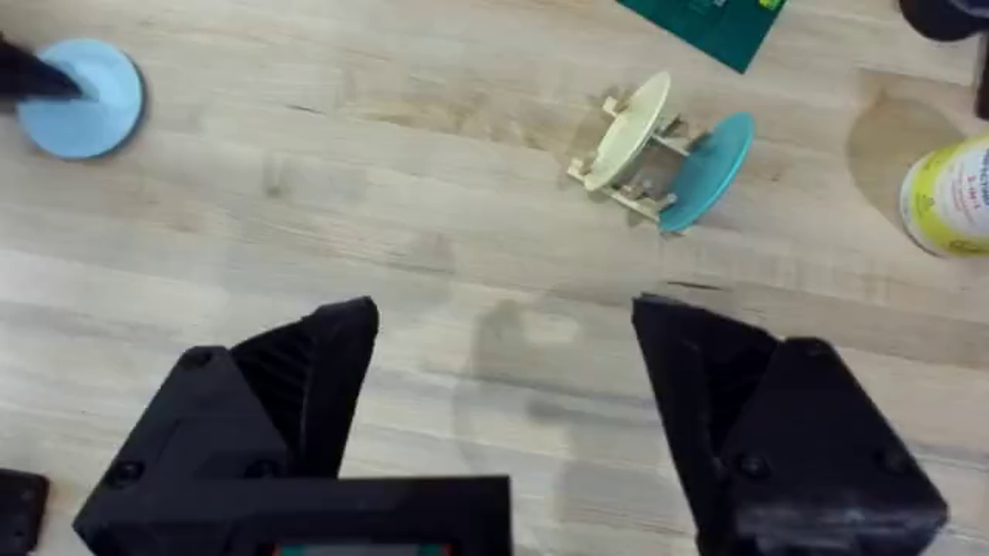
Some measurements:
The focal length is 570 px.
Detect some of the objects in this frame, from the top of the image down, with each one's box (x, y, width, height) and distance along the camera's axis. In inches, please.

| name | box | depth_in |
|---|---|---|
| light blue plate | [17, 39, 127, 120] | 21.1 |
| light blue plate | [660, 113, 94, 119] | 18.1 |
| yellow and white canister | [901, 134, 88, 122] | 18.9 |

